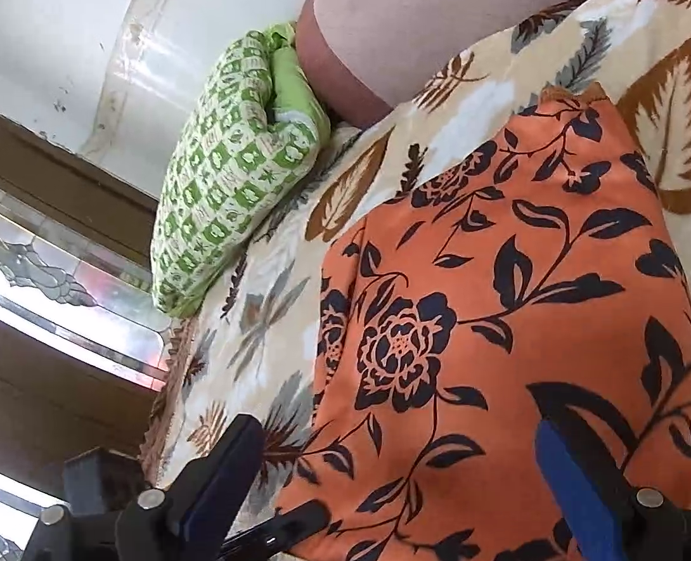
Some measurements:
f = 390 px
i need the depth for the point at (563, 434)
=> Roughly 8 cm from the viewpoint.
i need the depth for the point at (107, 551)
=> Roughly 6 cm from the viewpoint.
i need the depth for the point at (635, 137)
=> Roughly 19 cm from the viewpoint.
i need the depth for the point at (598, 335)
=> Roughly 13 cm from the viewpoint.
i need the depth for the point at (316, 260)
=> Roughly 46 cm from the viewpoint.
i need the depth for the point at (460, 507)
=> Roughly 14 cm from the viewpoint.
